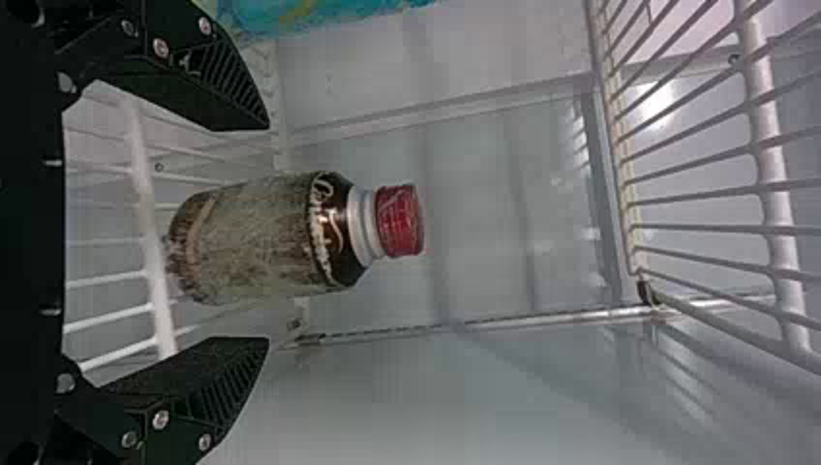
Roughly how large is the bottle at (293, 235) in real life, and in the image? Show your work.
True size ≈ 13.2 cm
Edge pixels: (167, 247), (421, 223)
Size in the image = √((421 − 167)² + (247 − 223)²) = 255 px
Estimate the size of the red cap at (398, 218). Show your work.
True size ≈ 3.6 cm
Edge pixels: (395, 186), (403, 255)
Size in the image = √((403 − 395)² + (255 − 186)²) = 69 px
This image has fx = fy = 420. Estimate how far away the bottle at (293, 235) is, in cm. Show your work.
Depth = focal length × true size / size in the image = 420 × 13.2 / 255 = 21.7 cm
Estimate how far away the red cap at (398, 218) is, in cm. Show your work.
Depth = focal length × true size / size in the image = 420 × 3.6 / 69 = 21.9 cm
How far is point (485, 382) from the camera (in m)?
0.22
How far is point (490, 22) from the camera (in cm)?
35.0
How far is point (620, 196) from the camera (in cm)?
32.5
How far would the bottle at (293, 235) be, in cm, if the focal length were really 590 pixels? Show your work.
Depth = focal length × true size / size in the image = 590 × 13.2 / 255 = 30.5 cm
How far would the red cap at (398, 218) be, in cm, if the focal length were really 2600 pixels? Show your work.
Depth = focal length × true size / size in the image = 2600 × 3.6 / 69 = 135.7 cm
